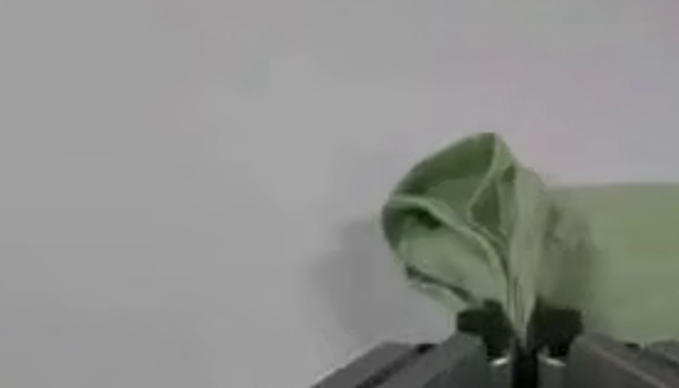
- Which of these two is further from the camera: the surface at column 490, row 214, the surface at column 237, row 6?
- The surface at column 237, row 6.
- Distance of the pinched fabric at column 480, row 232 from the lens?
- 260 mm.
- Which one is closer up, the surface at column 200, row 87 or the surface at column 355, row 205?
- The surface at column 355, row 205.
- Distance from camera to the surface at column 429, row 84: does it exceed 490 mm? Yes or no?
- No.
